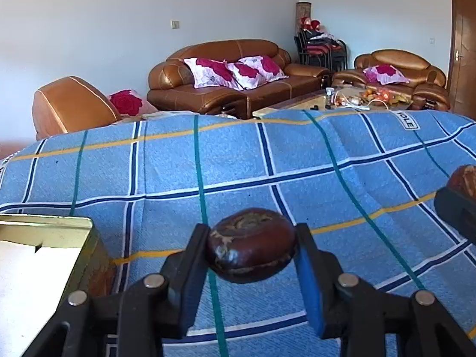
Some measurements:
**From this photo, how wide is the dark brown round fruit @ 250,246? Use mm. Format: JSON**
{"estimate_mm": 36}

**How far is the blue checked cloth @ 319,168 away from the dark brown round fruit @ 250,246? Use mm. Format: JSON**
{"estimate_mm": 217}

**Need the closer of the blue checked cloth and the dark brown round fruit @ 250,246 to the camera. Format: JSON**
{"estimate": "dark brown round fruit"}

